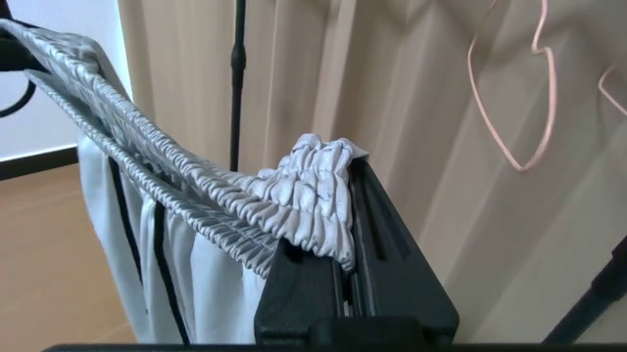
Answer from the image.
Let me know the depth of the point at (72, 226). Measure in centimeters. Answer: Approximately 129.2 centimeters.
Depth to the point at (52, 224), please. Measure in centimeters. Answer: Approximately 129.2 centimeters.
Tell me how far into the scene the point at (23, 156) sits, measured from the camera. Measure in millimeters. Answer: Approximately 1522 millimeters.
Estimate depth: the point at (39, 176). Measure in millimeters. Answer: Approximately 1533 millimeters.
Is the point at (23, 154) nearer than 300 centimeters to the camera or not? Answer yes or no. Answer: Yes.
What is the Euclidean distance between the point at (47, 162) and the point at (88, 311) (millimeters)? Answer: Approximately 982 millimeters.
